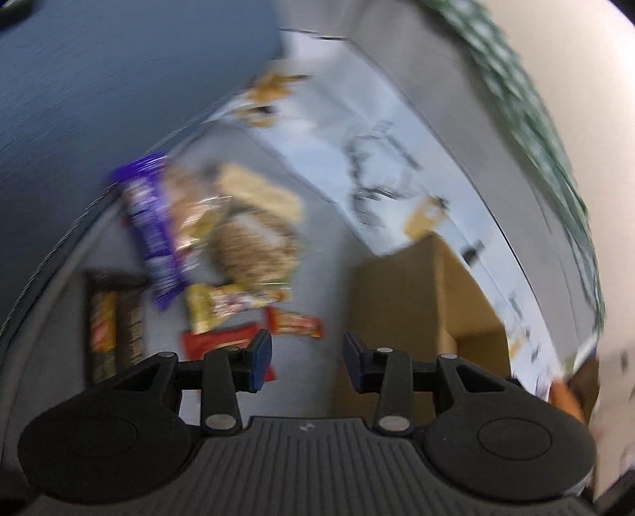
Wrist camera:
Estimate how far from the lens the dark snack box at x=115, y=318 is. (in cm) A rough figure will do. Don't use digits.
eighteen centimetres

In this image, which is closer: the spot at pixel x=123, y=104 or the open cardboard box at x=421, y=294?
the spot at pixel x=123, y=104

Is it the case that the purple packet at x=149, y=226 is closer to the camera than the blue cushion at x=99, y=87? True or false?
false

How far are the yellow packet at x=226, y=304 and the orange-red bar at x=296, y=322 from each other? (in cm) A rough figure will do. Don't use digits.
nine centimetres

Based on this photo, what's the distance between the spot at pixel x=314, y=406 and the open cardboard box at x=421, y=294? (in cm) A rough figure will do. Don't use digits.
seventeen centimetres

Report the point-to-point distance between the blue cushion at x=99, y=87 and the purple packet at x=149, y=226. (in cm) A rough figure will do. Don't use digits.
eleven centimetres

